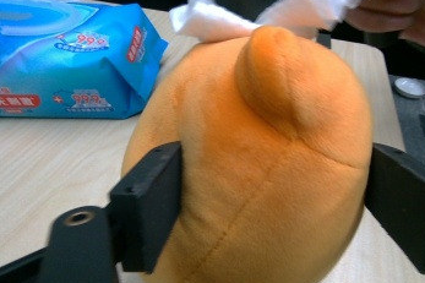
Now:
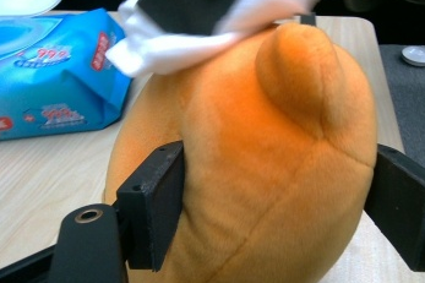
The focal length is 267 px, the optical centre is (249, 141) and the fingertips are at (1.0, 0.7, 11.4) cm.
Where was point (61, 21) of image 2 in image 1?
[98, 10]
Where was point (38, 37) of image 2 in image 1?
[76, 23]
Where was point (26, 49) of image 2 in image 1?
[65, 33]
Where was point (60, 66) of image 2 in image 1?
[99, 54]
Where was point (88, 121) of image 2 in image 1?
[114, 110]
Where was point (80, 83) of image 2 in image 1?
[115, 72]
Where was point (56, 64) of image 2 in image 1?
[95, 51]
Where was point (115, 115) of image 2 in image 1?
[139, 107]
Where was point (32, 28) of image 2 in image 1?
[70, 14]
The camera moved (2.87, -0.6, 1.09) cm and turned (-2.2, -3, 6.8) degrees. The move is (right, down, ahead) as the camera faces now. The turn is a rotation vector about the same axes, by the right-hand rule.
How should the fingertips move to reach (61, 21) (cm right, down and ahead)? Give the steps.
Match in image 1: (98, 10)
Lens distortion: small
Without the rotation = (98, 10) rotated by (2.2, 3, -6.8) degrees = (99, 19)
Parallax in x = 99 - 61 = 38 px
Pixels from centre = 99 - 249 = -150 px
Depth = (focal length * move right - pixels from centre * move ahead) / parallax = (267 * 2.87 - (-150) * 1.09) / 38 = (766.29 - (-163.5)) / 38 = 929.79 / 38 = 24.5 cm
Right of the camera ~ -17.5 cm
Down from the camera ~ -11.1 cm
From the fingertips = (right, down, depth) - fingertips = (-17.5, -11.1, 24.5) - (1.0, 0.7, 11.4) = (-18.5, -11.8, 13.1) cm
If I closed now, would that point be between the fingertips? no
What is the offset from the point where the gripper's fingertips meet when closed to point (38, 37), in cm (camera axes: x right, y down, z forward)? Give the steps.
Match in image 1: (76, 23)
Lens distortion: small
Without the rotation = (76, 23) rotated by (2.2, 3, -6.8) degrees = (80, 35)
Parallax in x = 80 - 38 = 42 px
Pixels from centre = 80 - 249 = -169 px
Depth = (focal length * move right - pixels from centre * move ahead) / parallax = (267 * 2.87 - (-169) * 1.09) / 42 = (766.29 - (-184.21)) / 42 = 950.5 / 42 = 22.6 cm
Right of the camera ~ -18.1 cm
Down from the camera ~ -8.9 cm
From the fingertips = (right, down, depth) - fingertips = (-18.1, -8.9, 22.6) - (1.0, 0.7, 11.4) = (-19.1, -9.6, 11.2) cm
If I closed now, would that point be between the fingertips? no
